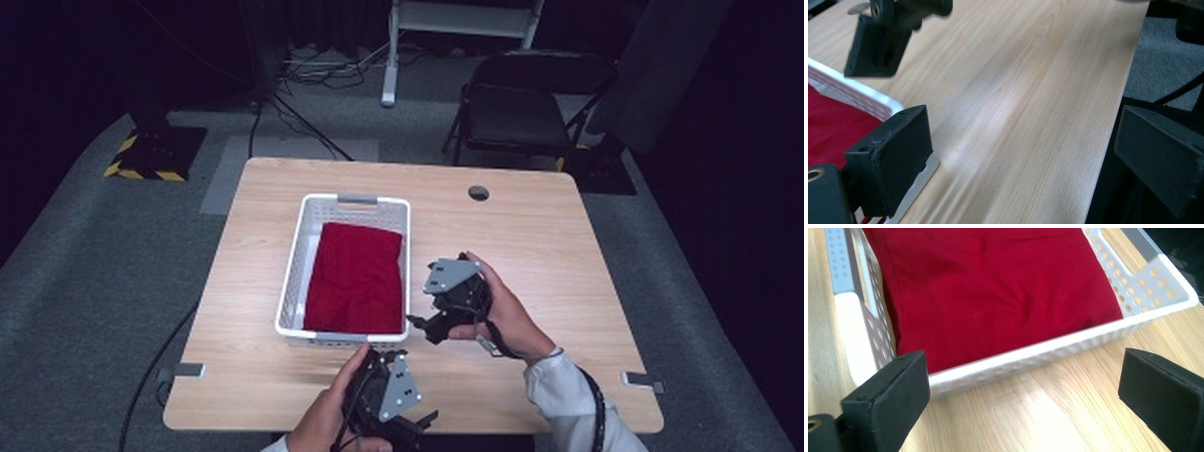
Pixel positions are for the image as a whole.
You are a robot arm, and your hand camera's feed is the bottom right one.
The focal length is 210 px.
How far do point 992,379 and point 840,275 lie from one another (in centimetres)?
13.4

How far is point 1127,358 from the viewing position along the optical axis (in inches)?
3.36

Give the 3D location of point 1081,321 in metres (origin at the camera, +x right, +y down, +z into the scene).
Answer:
(0.072, -0.017, 0.206)

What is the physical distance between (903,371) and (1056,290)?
0.590ft

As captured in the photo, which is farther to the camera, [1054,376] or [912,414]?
[1054,376]

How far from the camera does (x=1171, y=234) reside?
150.5 centimetres

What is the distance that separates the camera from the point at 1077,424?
0.690 ft

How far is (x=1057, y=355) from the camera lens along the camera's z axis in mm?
222

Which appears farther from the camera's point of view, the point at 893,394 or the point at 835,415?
the point at 835,415

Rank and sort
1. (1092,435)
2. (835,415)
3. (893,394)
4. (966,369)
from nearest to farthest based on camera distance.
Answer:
1. (893,394)
2. (966,369)
3. (835,415)
4. (1092,435)

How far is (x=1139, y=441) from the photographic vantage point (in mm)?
220

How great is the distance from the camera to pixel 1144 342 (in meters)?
0.289

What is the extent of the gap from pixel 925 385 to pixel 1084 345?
0.181m

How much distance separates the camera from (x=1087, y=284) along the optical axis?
227 mm

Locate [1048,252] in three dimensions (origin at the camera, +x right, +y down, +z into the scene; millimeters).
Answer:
(46, -95, 236)

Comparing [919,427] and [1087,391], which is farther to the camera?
[1087,391]

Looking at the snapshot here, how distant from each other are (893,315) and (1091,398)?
8.50 inches

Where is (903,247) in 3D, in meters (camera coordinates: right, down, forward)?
(-0.085, -0.077, 0.176)

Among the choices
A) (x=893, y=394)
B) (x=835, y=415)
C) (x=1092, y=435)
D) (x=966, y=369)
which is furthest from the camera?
(x=1092, y=435)

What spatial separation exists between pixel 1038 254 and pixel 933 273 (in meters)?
0.115

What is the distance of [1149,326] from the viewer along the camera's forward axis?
1.001ft

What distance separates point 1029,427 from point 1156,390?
143mm

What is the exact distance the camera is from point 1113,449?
209 mm
